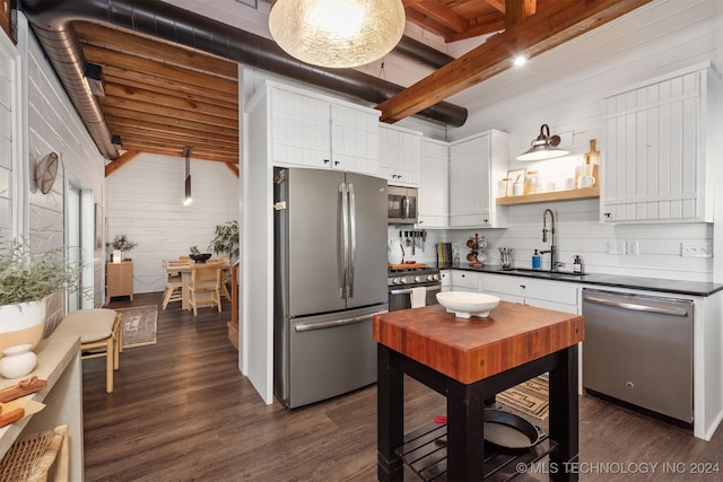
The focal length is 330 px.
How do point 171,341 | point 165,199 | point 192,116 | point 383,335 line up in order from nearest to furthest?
point 383,335 → point 171,341 → point 192,116 → point 165,199

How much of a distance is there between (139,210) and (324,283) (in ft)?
23.4

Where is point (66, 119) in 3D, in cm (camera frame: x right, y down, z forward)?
(-306, -127, 346)

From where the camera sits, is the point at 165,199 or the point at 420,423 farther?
the point at 165,199

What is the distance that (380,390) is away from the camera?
67.7 inches

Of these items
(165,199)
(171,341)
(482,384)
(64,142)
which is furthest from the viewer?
(165,199)

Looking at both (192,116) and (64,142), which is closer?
(64,142)

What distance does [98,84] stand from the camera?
3195 millimetres

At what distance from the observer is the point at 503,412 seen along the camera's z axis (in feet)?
6.22

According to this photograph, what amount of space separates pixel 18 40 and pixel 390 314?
284 cm

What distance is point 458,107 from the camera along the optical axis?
436 cm

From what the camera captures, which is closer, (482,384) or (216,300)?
(482,384)

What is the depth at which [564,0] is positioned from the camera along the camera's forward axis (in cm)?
213

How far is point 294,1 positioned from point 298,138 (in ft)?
4.35

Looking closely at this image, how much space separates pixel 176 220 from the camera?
8.18 metres

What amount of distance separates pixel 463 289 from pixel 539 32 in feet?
8.21

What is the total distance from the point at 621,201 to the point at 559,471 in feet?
7.23

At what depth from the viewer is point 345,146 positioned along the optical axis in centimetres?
295

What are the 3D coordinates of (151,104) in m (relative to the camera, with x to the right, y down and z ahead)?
(-3.15, -2.06, 5.02)

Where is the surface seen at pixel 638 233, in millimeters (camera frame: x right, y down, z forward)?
(2429, -69, 2920)

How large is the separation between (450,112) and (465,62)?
4.88 ft

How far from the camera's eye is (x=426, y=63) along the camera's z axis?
13.2ft

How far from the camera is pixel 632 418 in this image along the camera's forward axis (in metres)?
2.42
